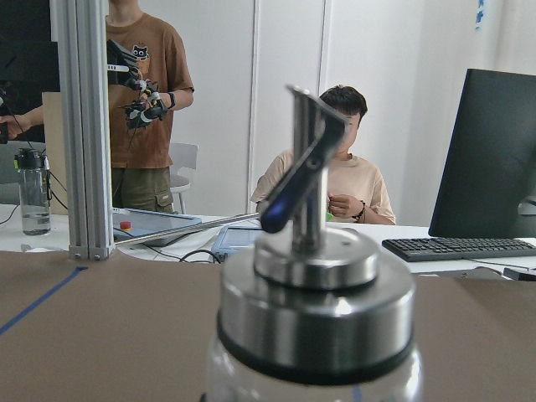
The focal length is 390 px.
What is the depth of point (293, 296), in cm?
20.5
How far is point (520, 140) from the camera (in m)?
0.72
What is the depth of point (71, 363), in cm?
39.2
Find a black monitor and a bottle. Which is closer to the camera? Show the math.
Black monitor: pixel (487, 197), depth ≈ 75.1 cm
Bottle: pixel (30, 163), depth ≈ 104.1 cm
Compare the depths: 75.1 < 104.1
Answer: black monitor
